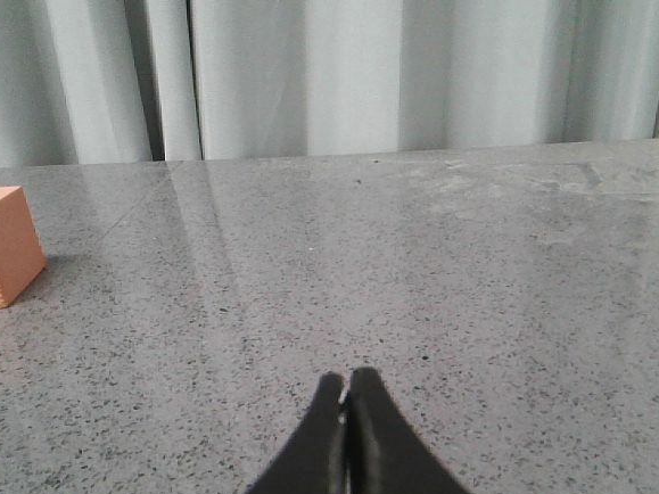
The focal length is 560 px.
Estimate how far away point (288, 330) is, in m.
0.308
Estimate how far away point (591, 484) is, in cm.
20.5
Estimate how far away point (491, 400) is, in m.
0.248
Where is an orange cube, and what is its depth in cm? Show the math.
Position in the image: (15, 256)
Edges: (15, 187), (15, 297)
Apparent span = 297 - 187 = 110 px
Physical span ≈ 7.2 cm
Distance from the camera = focal length · physical span / apparent span = 560 · 7.2 / 110 = 36.7 cm
